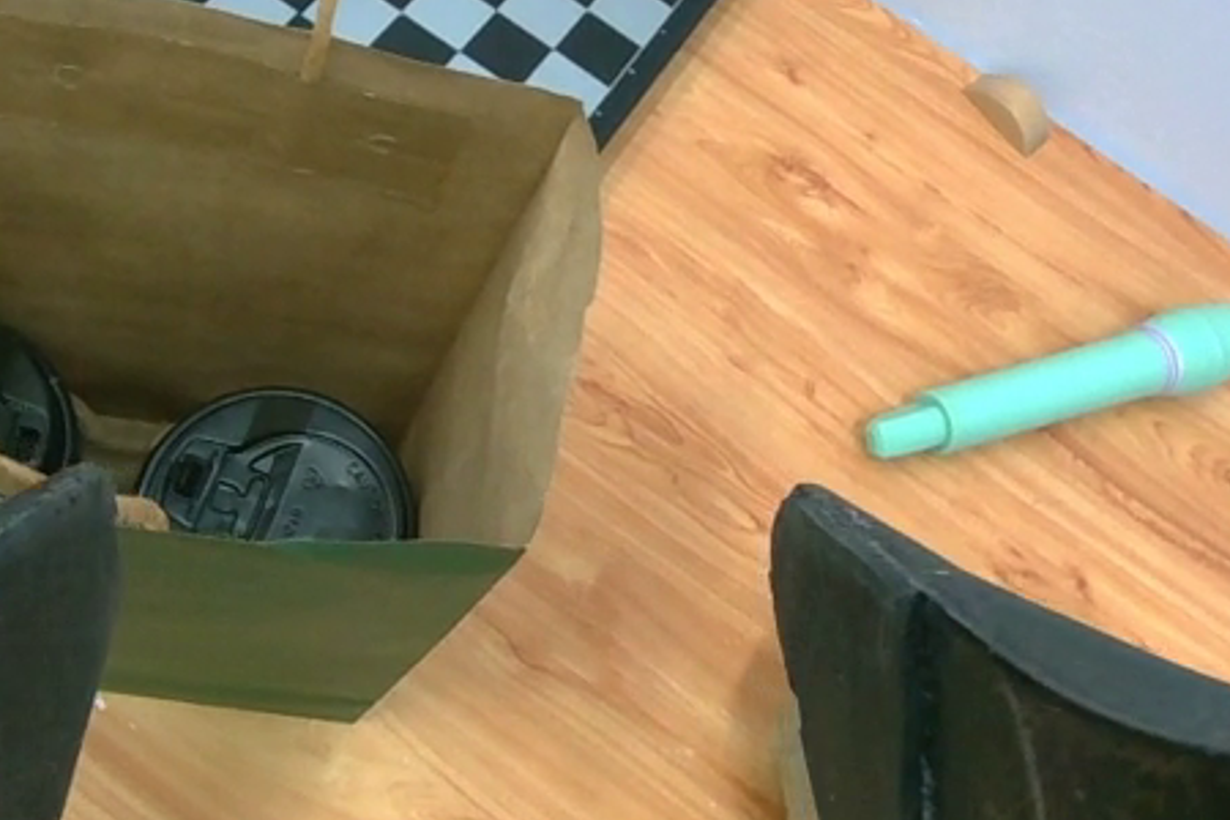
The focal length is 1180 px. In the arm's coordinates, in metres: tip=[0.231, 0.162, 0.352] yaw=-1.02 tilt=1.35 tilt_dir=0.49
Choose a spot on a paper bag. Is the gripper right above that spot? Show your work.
Paper bag: pixel (53, 151)
Spot straight below the gripper: (270, 787)
Offset right in the picture ≈ -0.080 m
Offset up in the picture ≈ 0.132 m
Picture right, in the arm's axes = (cos(yaw), sin(yaw)) = (cos(-1.02), sin(-1.02)) = (0.523, -0.852)
Picture up, in the arm's axes = (-sin(yaw), cos(yaw)) = (0.852, 0.523)
Move = offset right × picture right + offset up × picture up = -0.080 × (0.523, -0.852) + 0.132 × (0.852, 0.523) = (0.071, 0.137) m
Goal = tip + move = (0.231, 0.162) + (0.071, 0.137) = (0.302, 0.299) m
Length of the move = √(0.071² + 0.137²) = 0.154 m
Lined up (within 0.02 m)? 0.154 ≥ 0.02, so no
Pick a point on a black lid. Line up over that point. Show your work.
Black lid: pixel (271, 468)
Spot straight below the gripper: (270, 787)
Offset right in the picture ≈ -0.013 m
Offset up in the picture ≈ 0.082 m
Picture right, in the arm's axes = (cos(yaw), sin(yaw)) = (cos(-1.02), sin(-1.02)) = (0.523, -0.852)
Picture up, in the arm's axes = (-sin(yaw), cos(yaw)) = (0.852, 0.523)
Move = offset right × picture right + offset up × picture up = -0.013 × (0.523, -0.852) + 0.082 × (0.852, 0.523) = (0.063, 0.054) m
Goal = tip + move = (0.231, 0.162) + (0.063, 0.054) = (0.294, 0.216) m
Length of the move = √(0.063² + 0.054²) = 0.083 m
Lined up already (within 0.02 m)? 0.083 ≥ 0.02, so no
